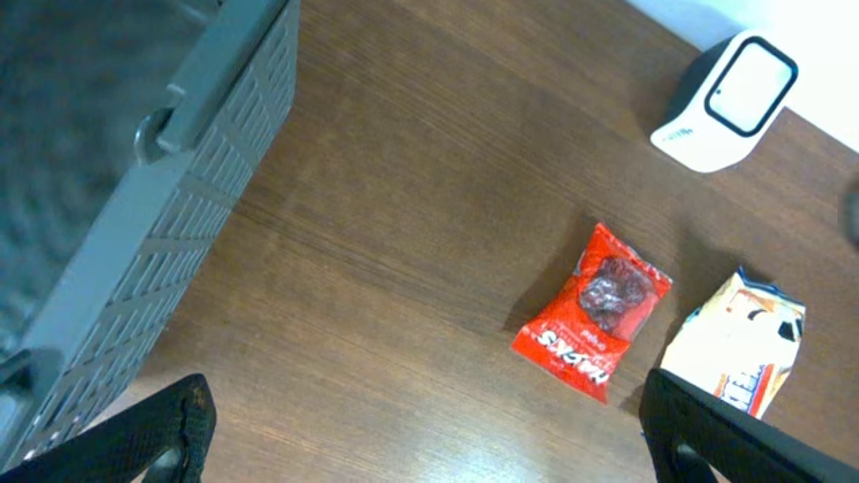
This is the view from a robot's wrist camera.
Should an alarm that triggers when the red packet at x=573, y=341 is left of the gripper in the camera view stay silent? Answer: yes
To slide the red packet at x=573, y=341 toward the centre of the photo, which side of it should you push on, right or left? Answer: right
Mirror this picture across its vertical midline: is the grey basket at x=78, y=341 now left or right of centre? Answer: right
